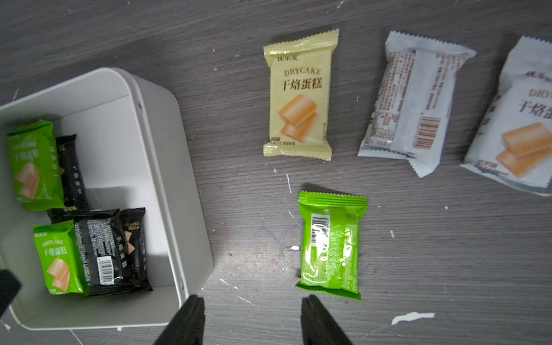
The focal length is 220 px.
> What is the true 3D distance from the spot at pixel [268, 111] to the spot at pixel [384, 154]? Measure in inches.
~3.9 in
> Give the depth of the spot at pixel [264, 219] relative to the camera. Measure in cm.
About 20.0 cm from the camera.
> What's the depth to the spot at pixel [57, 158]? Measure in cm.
I'd estimate 19.5 cm.
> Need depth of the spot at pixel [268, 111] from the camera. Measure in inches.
The camera is 7.4 in from the spot at pixel [268, 111].
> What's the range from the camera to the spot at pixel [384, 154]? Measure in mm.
The camera is 174 mm from the spot at pixel [384, 154].
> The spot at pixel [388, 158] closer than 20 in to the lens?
yes
